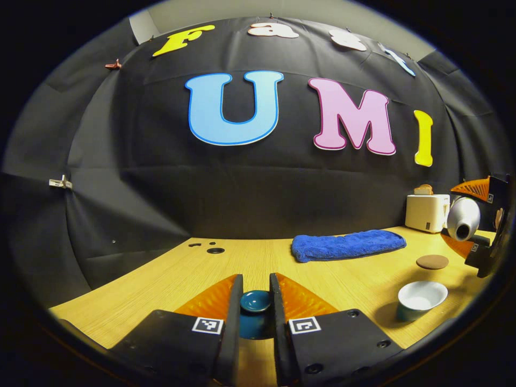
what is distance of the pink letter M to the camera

49.5 cm

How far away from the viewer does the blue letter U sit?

49.2 cm

